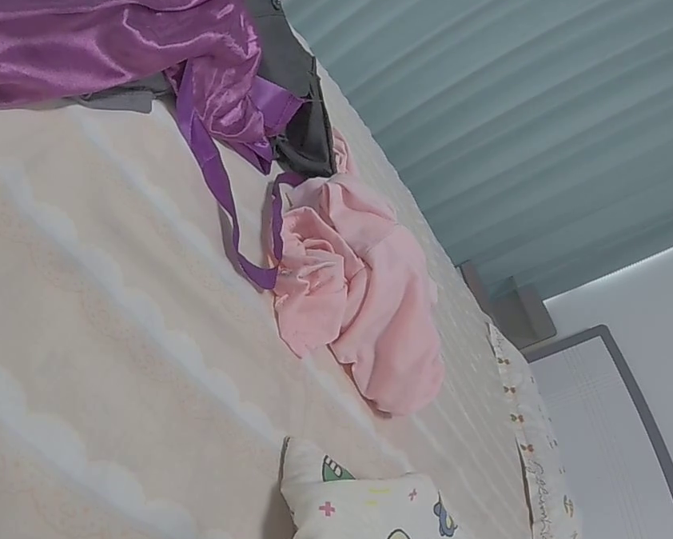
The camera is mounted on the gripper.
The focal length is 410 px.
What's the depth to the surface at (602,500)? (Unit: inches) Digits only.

43

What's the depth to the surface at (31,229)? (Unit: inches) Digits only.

6

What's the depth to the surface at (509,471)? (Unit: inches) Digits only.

32

